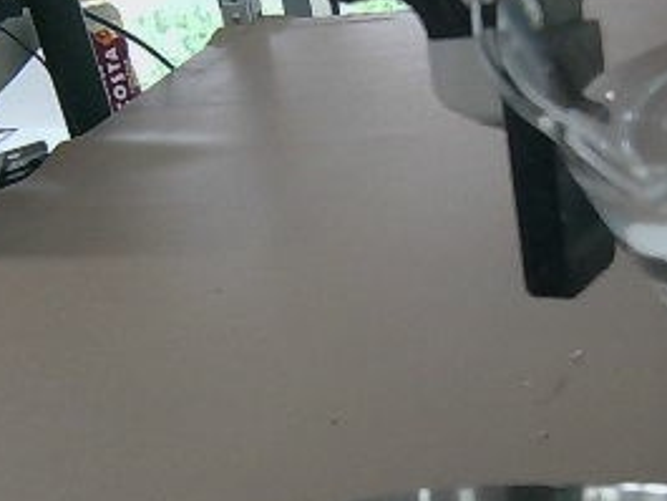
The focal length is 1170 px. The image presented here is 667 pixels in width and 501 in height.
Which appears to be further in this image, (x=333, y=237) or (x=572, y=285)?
(x=333, y=237)

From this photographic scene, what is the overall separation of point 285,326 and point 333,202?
16.8cm

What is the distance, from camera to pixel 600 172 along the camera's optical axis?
138 millimetres

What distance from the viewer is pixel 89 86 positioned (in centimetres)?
102.7

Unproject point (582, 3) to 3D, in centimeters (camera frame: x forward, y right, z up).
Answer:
(14.0, 3.0, 3.0)

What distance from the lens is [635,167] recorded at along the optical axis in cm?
13.5

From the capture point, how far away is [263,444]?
0.50m

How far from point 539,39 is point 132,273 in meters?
0.58

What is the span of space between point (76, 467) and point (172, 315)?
142mm

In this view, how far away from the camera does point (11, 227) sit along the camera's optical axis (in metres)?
0.82

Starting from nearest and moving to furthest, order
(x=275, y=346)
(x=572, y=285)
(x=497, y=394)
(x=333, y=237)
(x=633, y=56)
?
1. (x=633, y=56)
2. (x=572, y=285)
3. (x=497, y=394)
4. (x=275, y=346)
5. (x=333, y=237)

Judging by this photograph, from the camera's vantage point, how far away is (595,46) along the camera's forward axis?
0.14 m

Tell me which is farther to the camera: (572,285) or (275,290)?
(275,290)

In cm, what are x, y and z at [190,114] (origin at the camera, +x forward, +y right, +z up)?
(100.4, -11.9, 11.3)

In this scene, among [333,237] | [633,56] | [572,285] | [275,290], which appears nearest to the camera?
[633,56]

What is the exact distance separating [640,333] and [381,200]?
0.25 meters

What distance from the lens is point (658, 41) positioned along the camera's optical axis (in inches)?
5.30

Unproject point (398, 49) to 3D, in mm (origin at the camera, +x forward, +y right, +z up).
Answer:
(1084, 61, 184)

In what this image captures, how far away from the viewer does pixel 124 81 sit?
1.30 metres

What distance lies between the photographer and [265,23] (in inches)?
50.32

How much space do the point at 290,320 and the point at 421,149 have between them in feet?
0.81

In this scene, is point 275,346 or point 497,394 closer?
point 497,394

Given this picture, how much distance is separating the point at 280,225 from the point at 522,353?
0.24 metres
